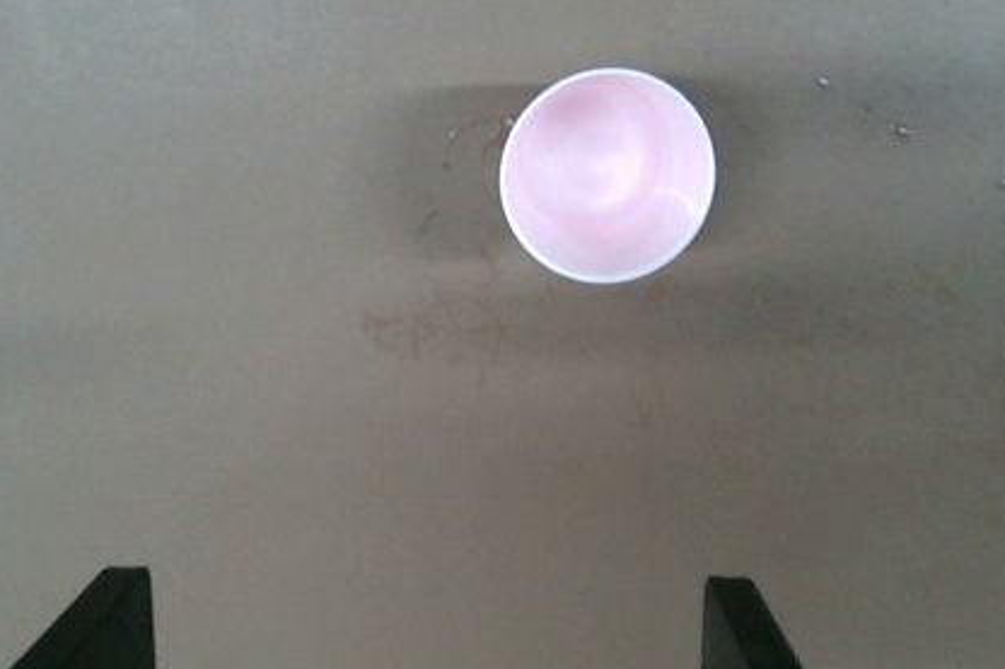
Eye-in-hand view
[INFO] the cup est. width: 8.3 centimetres
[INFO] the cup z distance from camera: 38.5 centimetres
